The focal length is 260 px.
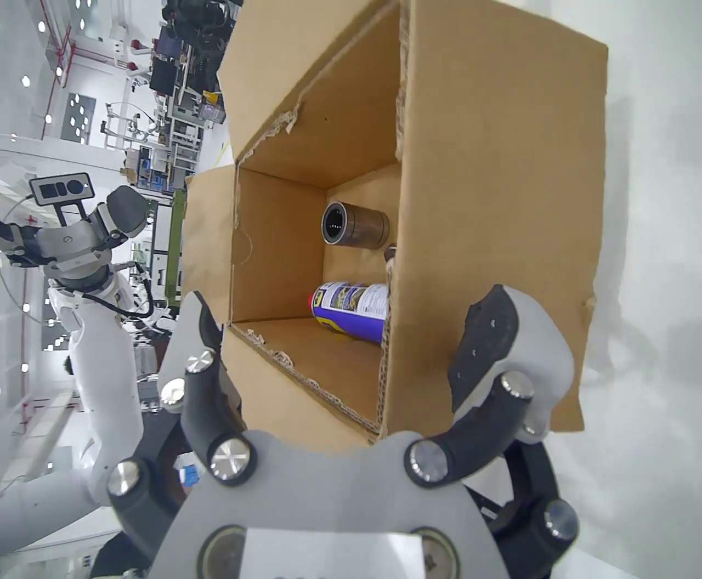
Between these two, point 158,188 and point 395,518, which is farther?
point 158,188

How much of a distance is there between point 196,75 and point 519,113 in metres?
5.01

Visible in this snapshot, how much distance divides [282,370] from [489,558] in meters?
0.20

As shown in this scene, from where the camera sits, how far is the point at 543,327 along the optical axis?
0.252 ft

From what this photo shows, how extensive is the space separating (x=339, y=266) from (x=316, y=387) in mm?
251

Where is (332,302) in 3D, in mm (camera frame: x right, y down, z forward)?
(-11, 26, 323)

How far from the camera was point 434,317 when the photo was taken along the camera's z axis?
0.12 meters

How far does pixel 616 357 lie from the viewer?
16.5cm

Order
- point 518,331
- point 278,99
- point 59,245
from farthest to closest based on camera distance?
point 59,245 > point 278,99 > point 518,331

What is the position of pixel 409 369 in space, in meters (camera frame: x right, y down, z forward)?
(0.033, 0.042, 0.125)

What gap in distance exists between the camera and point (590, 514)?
0.17 meters

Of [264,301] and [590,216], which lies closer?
[590,216]

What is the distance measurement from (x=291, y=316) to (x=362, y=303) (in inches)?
7.10

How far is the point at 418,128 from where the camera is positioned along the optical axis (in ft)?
0.37

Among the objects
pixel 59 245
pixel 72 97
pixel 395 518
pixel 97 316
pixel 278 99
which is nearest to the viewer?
pixel 395 518

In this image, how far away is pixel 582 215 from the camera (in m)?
0.13

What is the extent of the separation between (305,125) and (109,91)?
23.944ft

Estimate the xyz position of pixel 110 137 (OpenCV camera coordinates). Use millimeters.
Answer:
(-4487, -2839, 4782)

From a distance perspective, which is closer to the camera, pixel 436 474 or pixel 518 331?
pixel 436 474

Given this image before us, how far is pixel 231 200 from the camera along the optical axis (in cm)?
36.9

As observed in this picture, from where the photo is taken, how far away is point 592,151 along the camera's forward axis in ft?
0.41

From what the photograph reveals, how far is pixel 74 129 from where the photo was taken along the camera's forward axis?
4576mm

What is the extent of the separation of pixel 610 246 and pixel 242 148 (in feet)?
1.23
